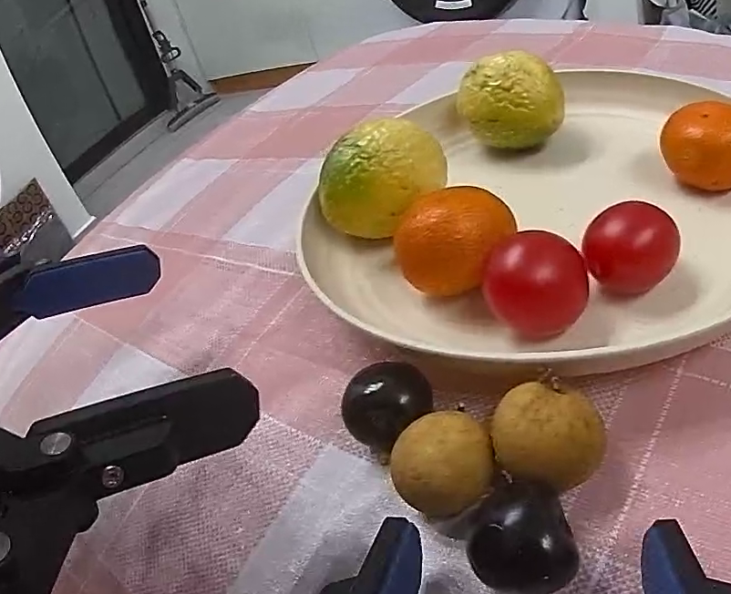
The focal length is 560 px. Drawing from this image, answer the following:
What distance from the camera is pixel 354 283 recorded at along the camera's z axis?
0.208 metres

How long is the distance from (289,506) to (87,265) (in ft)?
0.393

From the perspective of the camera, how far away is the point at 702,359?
0.140 metres

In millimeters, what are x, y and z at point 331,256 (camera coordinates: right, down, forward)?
(-13, -16, 214)

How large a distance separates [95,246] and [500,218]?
31.8 centimetres

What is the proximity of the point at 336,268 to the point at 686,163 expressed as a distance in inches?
5.42

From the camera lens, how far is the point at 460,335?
0.176m

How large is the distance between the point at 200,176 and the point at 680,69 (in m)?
0.328

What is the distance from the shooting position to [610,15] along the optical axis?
3.679 ft

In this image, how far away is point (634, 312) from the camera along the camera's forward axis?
0.158 meters

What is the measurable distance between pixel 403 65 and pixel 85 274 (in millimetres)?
318

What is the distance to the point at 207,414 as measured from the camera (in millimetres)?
121

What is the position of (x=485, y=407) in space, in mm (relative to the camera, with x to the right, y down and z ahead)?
(34, 32, 155)

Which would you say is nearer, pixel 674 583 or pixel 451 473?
pixel 674 583

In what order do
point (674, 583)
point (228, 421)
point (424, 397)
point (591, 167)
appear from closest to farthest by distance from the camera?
point (674, 583) → point (228, 421) → point (424, 397) → point (591, 167)

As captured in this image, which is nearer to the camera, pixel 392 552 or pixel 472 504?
pixel 392 552

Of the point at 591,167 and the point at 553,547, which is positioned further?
the point at 591,167

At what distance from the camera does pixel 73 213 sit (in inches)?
59.26

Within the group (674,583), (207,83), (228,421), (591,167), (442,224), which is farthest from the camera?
(207,83)

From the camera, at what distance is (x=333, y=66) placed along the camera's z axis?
487mm

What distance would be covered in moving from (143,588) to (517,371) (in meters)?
0.136

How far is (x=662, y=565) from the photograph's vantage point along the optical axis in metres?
0.082

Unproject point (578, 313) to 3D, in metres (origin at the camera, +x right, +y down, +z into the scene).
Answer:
(0.060, 0.004, 0.151)
